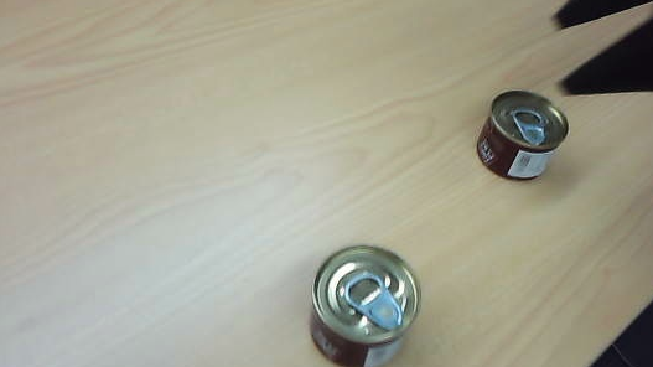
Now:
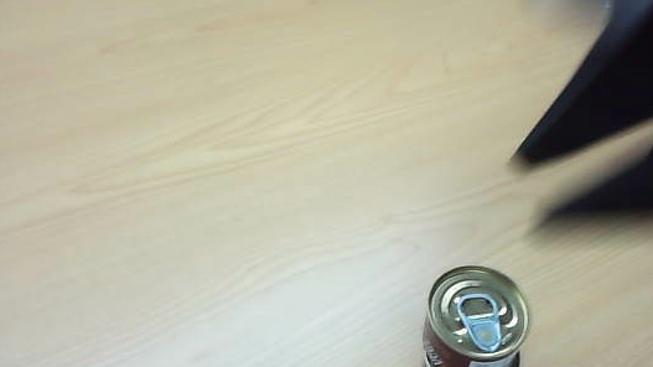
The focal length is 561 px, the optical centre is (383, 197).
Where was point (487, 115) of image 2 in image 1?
[371, 28]
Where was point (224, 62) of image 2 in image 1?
out of view
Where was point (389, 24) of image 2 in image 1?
out of view
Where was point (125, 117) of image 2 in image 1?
out of view
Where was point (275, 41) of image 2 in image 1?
out of view
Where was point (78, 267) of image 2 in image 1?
out of view
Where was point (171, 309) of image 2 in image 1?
out of view
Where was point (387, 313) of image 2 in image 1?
[268, 254]
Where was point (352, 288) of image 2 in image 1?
[225, 228]
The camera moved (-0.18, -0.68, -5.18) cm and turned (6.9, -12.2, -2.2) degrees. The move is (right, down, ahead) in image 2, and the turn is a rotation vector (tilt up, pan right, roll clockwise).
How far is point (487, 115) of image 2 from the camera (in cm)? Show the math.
Same point in image 1: (371, 28)
Lens distortion: small
Without the rotation = (371, 28) rotated by (-6.9, 12.2, 2.2) degrees = (496, 99)
Disparity in y = 99 − 115 = -16 px
Pixels from centre = 99 − 197 = -98 px
Depth = (focal length × move down − pixels from centre × move ahead) / disparity = (561 × (-0.68) − (-98) × (-5.18)) / (-16) = (-381.48 − 507.64) / (-16) = -889.12 / (-16) = 55.6 cm
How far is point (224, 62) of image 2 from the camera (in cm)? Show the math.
Same point in image 1: out of view, so can't triangulate
Estimated depth ≈ 60.3 cm
